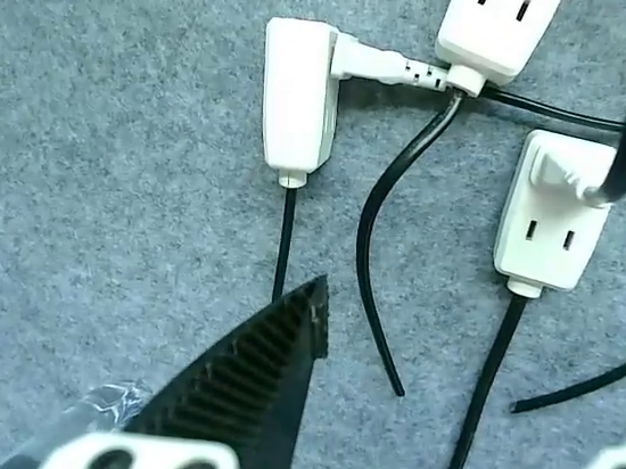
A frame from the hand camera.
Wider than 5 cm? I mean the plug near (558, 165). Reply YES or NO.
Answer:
NO
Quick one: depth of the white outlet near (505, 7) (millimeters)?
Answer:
146 mm
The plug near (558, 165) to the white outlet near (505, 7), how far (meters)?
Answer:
0.047 m
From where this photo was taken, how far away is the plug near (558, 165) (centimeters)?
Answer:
14.1 cm
